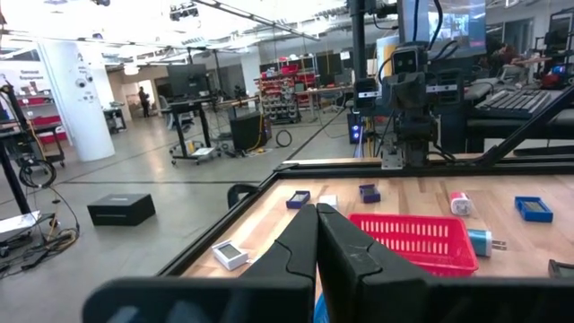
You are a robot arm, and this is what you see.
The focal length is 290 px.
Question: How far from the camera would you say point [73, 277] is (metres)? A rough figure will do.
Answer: It's roughly 1.94 metres from the lens.

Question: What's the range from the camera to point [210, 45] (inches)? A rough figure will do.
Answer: It's 200 inches away.

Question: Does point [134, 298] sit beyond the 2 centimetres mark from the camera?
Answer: yes

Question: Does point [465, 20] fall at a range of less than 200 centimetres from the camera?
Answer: yes

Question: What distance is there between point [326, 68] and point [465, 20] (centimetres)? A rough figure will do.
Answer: About 398 centimetres.

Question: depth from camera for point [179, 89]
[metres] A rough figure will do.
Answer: Depth: 3.68 metres.

